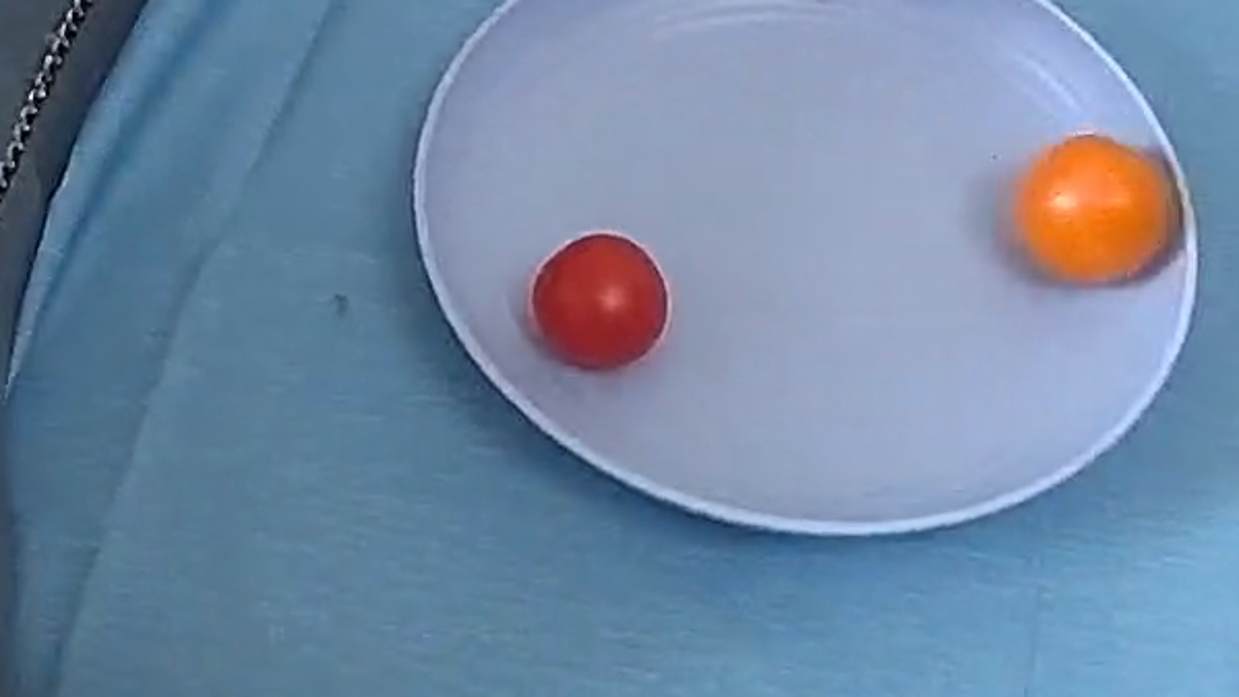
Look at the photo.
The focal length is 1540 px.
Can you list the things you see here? A plate, two round fruit-like objects, a cloth and part of a chain.
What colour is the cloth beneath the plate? The cloth is light blue.
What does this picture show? A red ball-shaped item and an orange one sit apart on a pale plate, which rests on a blue cloth.
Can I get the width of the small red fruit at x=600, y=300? Roughly 0.033 meters
